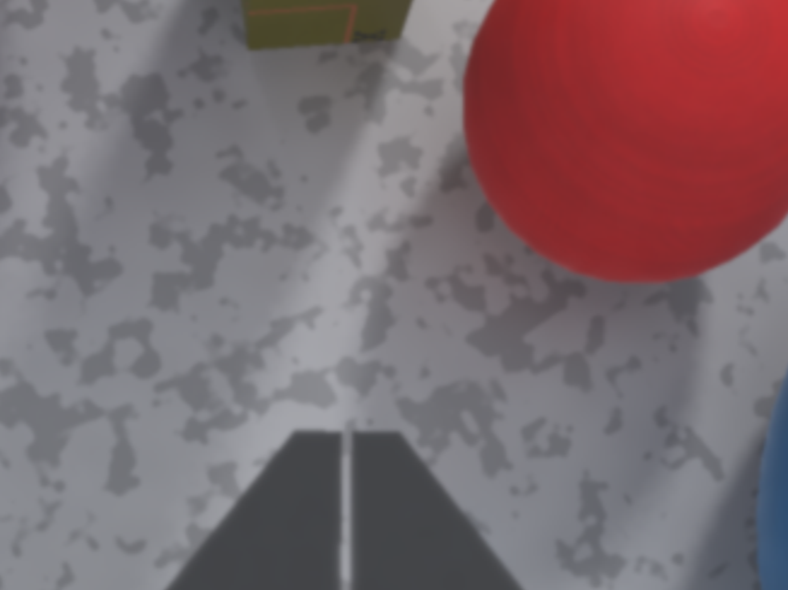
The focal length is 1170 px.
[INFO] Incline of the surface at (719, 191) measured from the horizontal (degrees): 50
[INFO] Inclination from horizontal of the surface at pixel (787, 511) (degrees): 87
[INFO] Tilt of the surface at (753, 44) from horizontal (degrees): 10
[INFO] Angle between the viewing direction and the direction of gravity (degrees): 16
